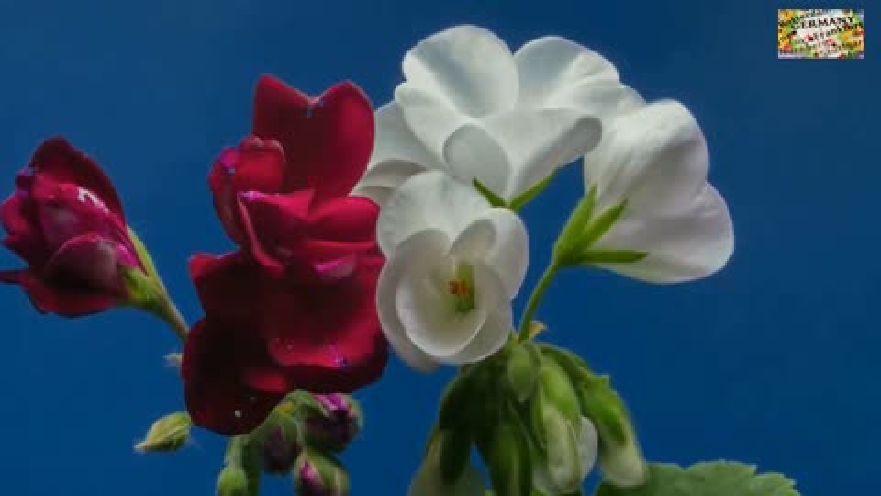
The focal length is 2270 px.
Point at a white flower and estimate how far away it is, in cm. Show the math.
Pixel: (492, 111)
Endpoints: (379, 136), (628, 89)
Size in the image = sqrt((628 - 379)**2 + (136 - 89)**2) = 253 px
True size ~ 3.6 cm
Distance from the camera = focal length * true size / size in the image = 2270 * 3.6 / 253 = 32.3 cm
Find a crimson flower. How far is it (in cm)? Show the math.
Pixel: (289, 261)
Endpoints: (248, 430), (325, 92)
Size in the image = sqrt((325 - 248)**2 + (430 - 92)**2) = 347 px
True size ~ 4.7 cm
Distance from the camera = focal length * true size / size in the image = 2270 * 4.7 / 347 = 30.7 cm
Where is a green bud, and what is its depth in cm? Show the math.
Pixel: (606, 421)
Endpoints: (564, 349), (639, 484)
Size in the image = sqrt((639 - 564)**2 + (484 - 349)**2) = 154 px
True size ~ 2.1 cm
Distance from the camera = focal length * true size / size in the image = 2270 * 2.1 / 154 = 31.0 cm
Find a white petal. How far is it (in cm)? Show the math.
Pixel: (520, 147)
Endpoints: (446, 162), (601, 129)
Size in the image = sqrt((601 - 446)**2 + (162 - 129)**2) = 158 px
True size ~ 2.1 cm
Distance from the camera = focal length * true size / size in the image = 2270 * 2.1 / 158 = 30.2 cm
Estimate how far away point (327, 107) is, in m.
0.317
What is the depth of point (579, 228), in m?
0.319
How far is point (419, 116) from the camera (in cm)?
31.9
